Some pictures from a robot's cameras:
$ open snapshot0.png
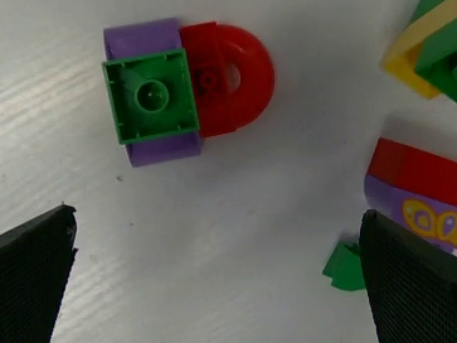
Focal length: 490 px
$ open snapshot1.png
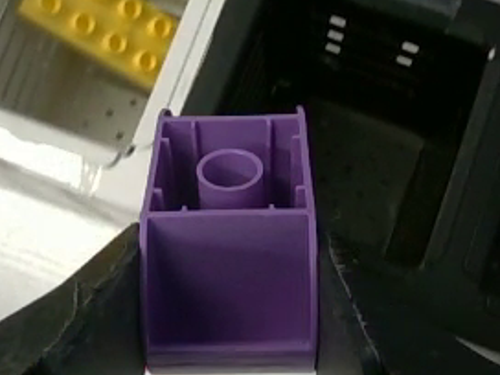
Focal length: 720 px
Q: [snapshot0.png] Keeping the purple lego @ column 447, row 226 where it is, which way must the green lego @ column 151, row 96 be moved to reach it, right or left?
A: Right.
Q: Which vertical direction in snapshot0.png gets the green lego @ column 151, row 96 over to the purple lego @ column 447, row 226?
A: Down.
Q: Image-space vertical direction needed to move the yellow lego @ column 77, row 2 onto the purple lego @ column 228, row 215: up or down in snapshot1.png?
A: Down.
